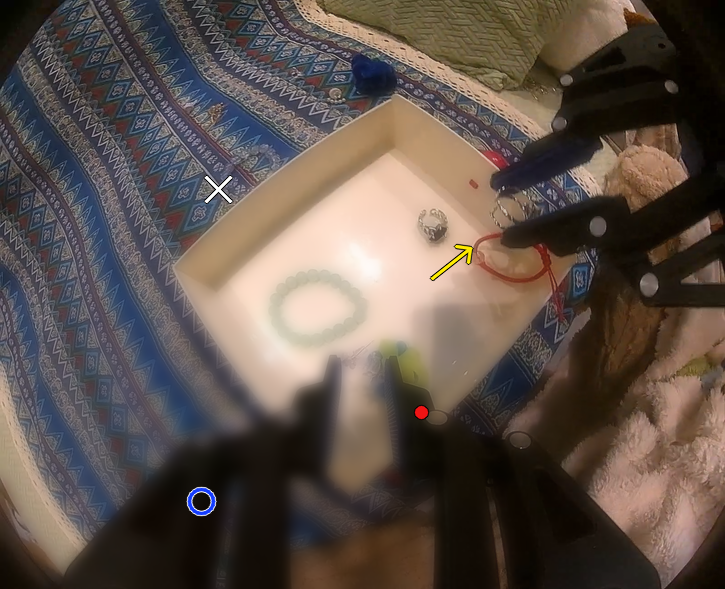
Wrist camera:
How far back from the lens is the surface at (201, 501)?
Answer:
4 centimeters
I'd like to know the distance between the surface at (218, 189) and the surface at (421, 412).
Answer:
24 centimeters
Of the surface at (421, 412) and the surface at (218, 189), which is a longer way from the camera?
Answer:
the surface at (218, 189)
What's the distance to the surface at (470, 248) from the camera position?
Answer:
20 centimeters
